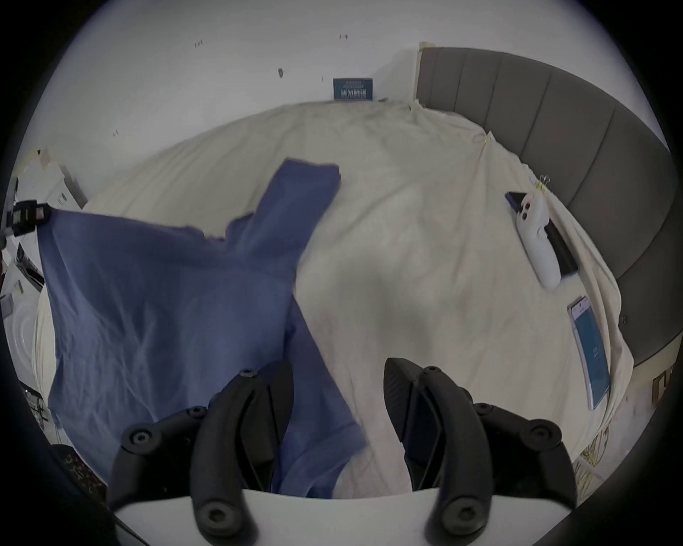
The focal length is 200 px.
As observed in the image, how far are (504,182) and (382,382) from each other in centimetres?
37.1

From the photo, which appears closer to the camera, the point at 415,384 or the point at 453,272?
the point at 415,384

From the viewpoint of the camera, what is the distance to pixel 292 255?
7.41 inches

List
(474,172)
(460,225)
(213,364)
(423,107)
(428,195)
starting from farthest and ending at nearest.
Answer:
(423,107), (474,172), (428,195), (460,225), (213,364)

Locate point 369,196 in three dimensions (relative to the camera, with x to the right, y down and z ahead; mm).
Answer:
(34, -95, 237)

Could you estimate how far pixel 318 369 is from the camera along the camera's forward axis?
0.14m

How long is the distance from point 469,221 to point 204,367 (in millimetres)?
343

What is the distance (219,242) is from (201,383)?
0.565 feet

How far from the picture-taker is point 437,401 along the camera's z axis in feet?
0.24

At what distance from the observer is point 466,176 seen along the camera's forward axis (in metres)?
0.26

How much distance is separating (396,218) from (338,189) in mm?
86

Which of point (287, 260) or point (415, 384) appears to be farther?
point (287, 260)

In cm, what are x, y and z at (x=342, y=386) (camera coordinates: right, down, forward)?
(0.1, 8.4, 13.5)

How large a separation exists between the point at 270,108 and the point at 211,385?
1016mm

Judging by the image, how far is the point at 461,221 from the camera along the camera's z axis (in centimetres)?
21.1

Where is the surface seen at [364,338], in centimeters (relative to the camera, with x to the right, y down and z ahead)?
(1.8, 5.1, 15.3)

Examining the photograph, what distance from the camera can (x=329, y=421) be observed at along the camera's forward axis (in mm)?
126

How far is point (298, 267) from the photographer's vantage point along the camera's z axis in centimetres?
18.9

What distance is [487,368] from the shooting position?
0.13 m

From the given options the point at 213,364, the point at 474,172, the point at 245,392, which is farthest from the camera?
the point at 474,172

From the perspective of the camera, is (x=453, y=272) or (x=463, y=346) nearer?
(x=463, y=346)

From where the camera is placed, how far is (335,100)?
694 millimetres

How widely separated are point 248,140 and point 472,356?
0.58m
